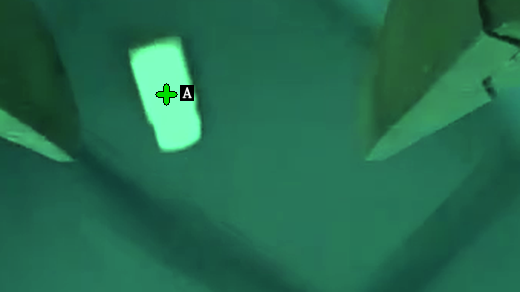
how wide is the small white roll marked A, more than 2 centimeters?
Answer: Yes.
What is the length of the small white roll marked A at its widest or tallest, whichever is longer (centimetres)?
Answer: I'd guess 8.6 centimeters.
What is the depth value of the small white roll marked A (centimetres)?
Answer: About 39.4 centimeters from the camera.
